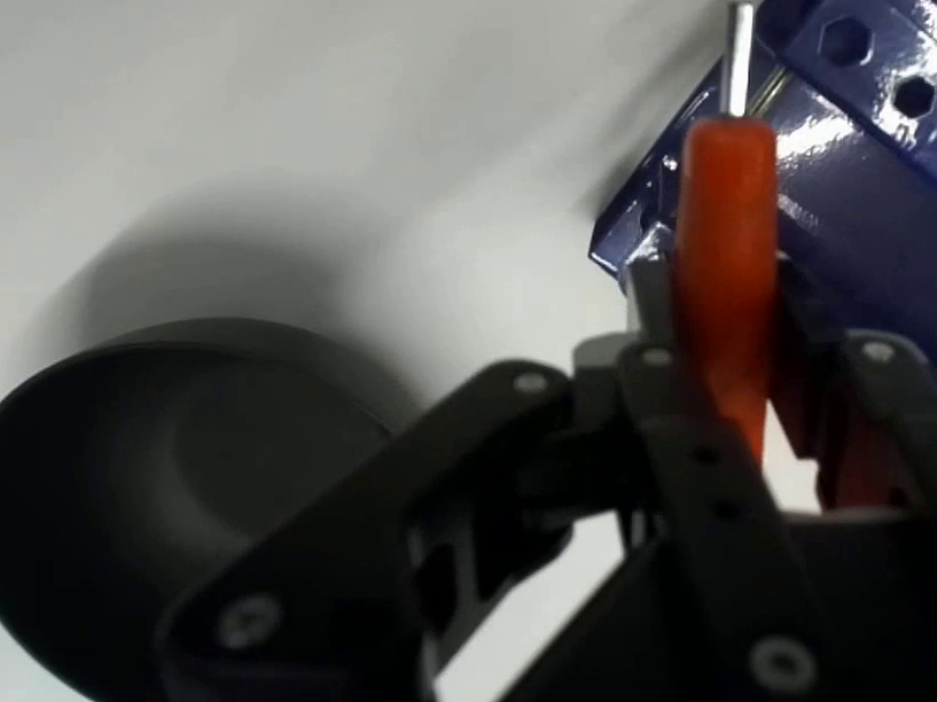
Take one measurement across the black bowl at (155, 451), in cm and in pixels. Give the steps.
True size: about 15.3 cm
Edge pixels: (12, 634), (275, 325)
Apparent size = sqrt((275 - 12)^2 + (634 - 325)^2) = 406 px
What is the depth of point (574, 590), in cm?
38.3
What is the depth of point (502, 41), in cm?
30.0
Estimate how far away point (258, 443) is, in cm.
36.2
